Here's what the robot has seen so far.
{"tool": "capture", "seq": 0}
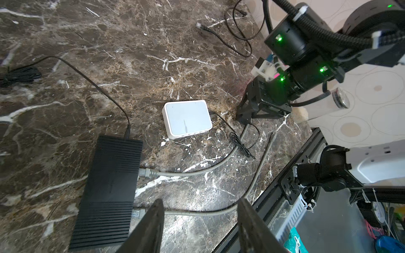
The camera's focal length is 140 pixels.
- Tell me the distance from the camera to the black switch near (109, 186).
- 20.6 cm.
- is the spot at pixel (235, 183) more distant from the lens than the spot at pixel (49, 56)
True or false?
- True.
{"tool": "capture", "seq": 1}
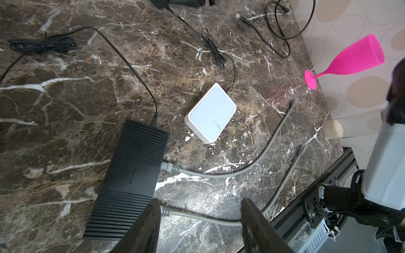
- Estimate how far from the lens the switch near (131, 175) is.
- 19.1 cm.
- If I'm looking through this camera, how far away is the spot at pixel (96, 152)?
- Maybe 20.0 cm.
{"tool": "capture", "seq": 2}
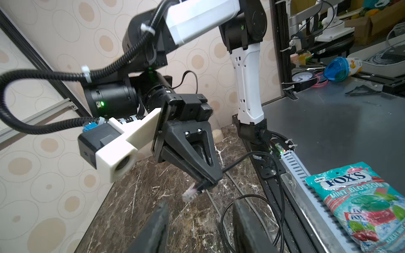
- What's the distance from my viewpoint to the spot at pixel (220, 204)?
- The camera is 43.0 cm from the spot at pixel (220, 204).
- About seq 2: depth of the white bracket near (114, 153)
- Its depth is about 13.1 cm.
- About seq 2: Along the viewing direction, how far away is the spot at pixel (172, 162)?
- Depth: 18.7 cm.
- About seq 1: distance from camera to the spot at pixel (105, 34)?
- The spot at pixel (105, 34) sits about 23.7 cm away.
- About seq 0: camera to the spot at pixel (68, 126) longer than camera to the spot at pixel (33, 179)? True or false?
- True.
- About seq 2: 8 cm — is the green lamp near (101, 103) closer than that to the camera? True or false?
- False.
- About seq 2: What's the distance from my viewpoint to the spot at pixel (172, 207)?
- The camera is 49.2 cm from the spot at pixel (172, 207).
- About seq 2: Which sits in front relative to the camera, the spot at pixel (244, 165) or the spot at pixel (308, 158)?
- The nearer one is the spot at pixel (308, 158).
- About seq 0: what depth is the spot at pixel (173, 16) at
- Depth: 40.4 cm.
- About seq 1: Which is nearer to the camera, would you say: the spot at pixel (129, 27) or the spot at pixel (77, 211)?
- Closer: the spot at pixel (77, 211)
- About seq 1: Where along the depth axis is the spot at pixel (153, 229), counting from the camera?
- Estimated at 8.0 cm.
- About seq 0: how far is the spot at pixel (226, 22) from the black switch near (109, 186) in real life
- Around 58.6 cm.
